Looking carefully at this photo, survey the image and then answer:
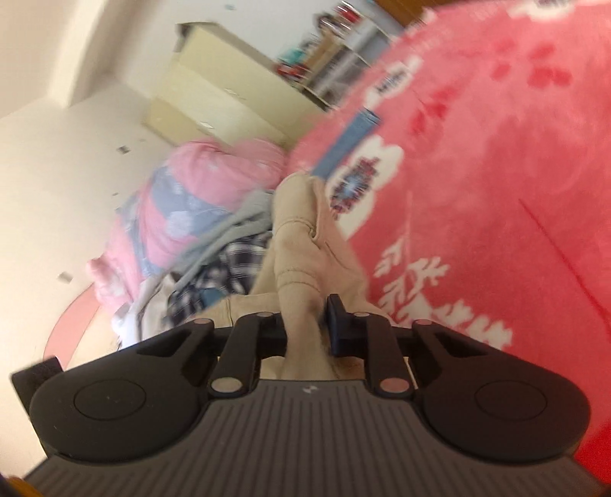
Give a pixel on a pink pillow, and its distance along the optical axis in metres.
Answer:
(199, 183), 1.009 metres

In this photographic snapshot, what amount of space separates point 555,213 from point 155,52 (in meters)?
3.237

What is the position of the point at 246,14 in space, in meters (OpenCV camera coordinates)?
(-0.579, -1.985, 1.934)

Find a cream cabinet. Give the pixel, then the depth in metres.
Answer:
[214, 99], 2.065 metres

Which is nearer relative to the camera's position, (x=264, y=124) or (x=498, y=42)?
(x=498, y=42)

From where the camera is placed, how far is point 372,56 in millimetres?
1835

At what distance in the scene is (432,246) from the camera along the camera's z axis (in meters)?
0.252

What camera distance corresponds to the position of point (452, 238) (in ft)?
0.771

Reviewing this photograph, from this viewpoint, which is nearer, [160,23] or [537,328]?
[537,328]

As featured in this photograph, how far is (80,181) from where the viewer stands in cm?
149.8

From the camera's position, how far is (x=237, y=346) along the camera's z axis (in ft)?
0.249

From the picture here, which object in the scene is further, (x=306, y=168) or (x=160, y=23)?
(x=160, y=23)

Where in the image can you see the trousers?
[302,244]

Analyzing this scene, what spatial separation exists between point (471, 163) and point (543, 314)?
192 mm

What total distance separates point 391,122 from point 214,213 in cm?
71.4

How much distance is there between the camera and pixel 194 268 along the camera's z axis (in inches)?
25.17

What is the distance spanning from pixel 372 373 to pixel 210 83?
2463 mm

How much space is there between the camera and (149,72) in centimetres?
227.7

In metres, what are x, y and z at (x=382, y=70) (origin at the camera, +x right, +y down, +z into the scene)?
(0.254, -0.586, 0.866)

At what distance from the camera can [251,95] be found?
2.059 meters
